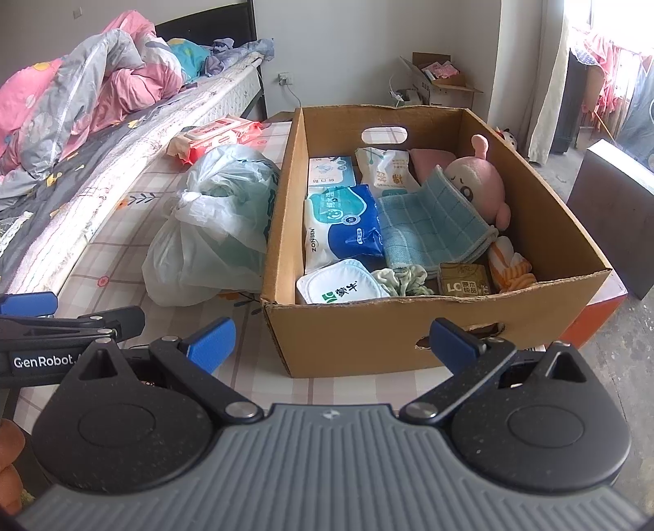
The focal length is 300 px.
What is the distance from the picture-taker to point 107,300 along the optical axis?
12.89 inches

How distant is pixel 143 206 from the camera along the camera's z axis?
1.579 ft

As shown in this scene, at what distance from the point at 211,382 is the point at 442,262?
29.8cm

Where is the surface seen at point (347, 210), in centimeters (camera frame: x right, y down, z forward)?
(1.8, -4.5, 36.0)

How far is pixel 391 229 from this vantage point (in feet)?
1.19

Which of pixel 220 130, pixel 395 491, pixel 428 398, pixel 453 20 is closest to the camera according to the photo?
pixel 395 491

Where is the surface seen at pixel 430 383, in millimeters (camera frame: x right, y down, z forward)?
(89, 122, 249)

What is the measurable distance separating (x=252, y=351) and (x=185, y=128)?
0.71 metres

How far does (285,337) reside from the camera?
0.20 metres

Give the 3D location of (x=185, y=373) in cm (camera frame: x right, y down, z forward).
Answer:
(-3.6, 3.1, 6.5)

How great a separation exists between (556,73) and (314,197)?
158.6cm

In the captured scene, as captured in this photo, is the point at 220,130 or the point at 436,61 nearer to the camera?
the point at 220,130

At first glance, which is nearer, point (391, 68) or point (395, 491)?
point (395, 491)

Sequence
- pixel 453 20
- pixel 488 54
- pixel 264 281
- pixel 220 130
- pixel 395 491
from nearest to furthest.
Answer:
pixel 395 491 → pixel 264 281 → pixel 220 130 → pixel 488 54 → pixel 453 20

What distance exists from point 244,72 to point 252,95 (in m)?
0.30

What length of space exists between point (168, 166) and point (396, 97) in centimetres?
149.9

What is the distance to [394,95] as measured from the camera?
1.67m

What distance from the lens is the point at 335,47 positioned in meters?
1.68

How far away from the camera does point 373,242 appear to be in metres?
0.32

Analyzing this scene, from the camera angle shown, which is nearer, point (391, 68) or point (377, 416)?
point (377, 416)

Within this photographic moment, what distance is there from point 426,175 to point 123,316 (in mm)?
432

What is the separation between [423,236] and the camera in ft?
1.21

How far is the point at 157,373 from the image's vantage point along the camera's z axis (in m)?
0.07
